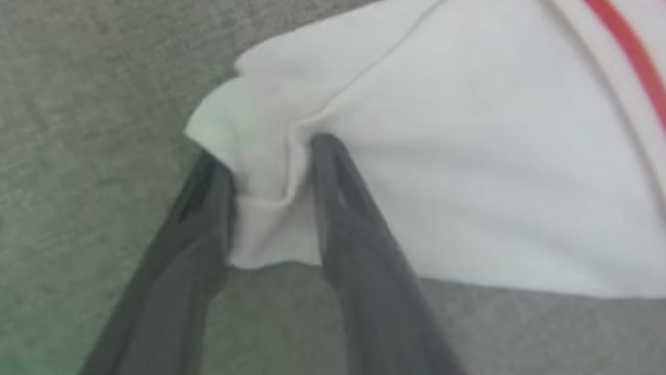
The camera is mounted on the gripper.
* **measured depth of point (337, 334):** 0.11m
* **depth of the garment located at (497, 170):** 0.10m
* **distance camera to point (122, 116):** 0.08m
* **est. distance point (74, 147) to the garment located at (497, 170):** 0.08m
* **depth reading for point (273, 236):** 0.09m
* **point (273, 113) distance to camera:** 0.09m
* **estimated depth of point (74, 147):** 0.08m
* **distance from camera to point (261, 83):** 0.09m
